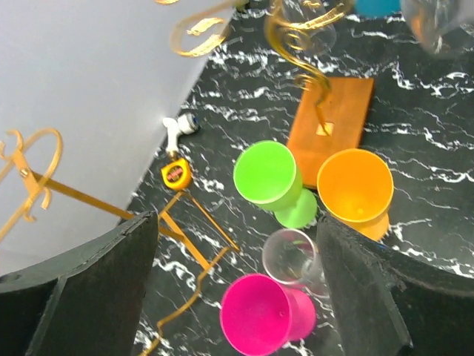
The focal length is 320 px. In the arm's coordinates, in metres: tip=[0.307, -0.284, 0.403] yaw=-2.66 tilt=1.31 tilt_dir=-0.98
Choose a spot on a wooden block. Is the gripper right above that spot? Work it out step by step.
Wooden block: at (312, 146)
Where the gripper would land: (309, 271)
Gap right in the image ≈ -0.010 m
Gap up in the image ≈ 0.235 m
Image right, in the arm's axes = (cos(yaw), sin(yaw)) = (cos(-2.66), sin(-2.66)) = (-0.886, -0.463)
Image up, in the arm's axes = (-sin(yaw), cos(yaw)) = (0.463, -0.886)
Move = gap right · image right + gap up · image up = -0.010 · (-0.886, -0.463) + 0.235 · (0.463, -0.886) = (0.118, -0.204) m
New position = tip + move = (0.307, -0.284) + (0.118, -0.204) = (0.425, -0.488) m
Length of the move = √(0.118² + (-0.204)²) = 0.236 m
Lined up (within 0.02 m)? 0.236 ≥ 0.02, so no
